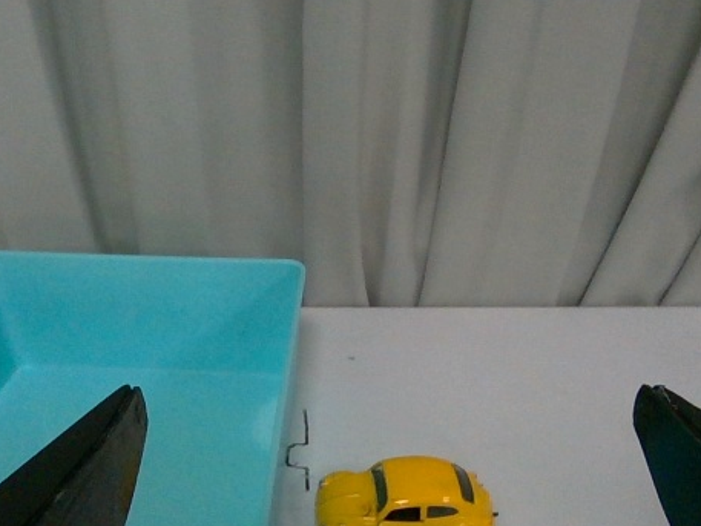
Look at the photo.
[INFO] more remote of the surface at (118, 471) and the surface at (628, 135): the surface at (628, 135)
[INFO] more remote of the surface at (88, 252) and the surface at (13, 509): the surface at (88, 252)
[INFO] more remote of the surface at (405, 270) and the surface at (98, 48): the surface at (405, 270)
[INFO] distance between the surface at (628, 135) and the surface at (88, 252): 44.9 cm
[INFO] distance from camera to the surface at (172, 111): 44.3 cm
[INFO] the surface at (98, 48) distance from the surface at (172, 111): 6.6 cm
